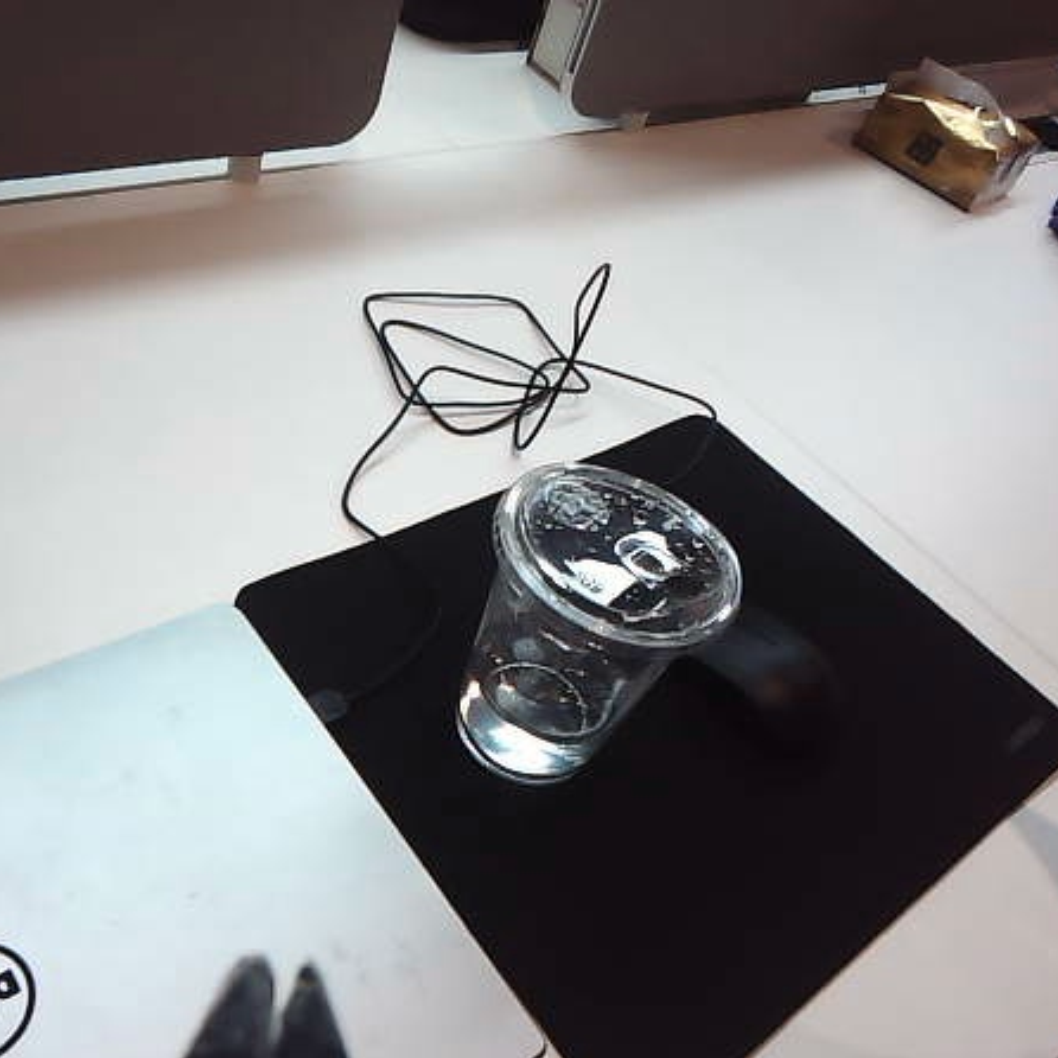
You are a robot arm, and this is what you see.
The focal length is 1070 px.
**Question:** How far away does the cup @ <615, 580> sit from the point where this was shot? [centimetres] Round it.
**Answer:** ~39cm

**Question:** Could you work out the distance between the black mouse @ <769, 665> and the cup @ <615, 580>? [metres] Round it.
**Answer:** ~0.16m

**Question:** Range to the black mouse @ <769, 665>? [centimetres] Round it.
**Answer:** ~51cm

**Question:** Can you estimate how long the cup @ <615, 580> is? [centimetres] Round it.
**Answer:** ~13cm

